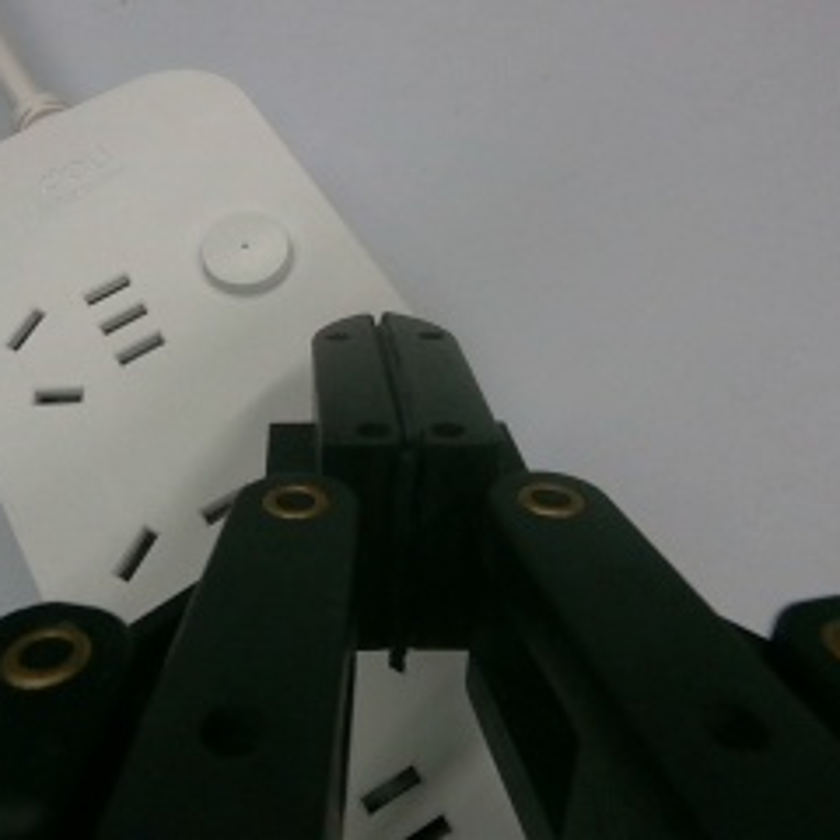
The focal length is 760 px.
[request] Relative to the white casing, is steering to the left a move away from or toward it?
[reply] toward
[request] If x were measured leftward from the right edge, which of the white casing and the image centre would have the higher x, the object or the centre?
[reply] the object
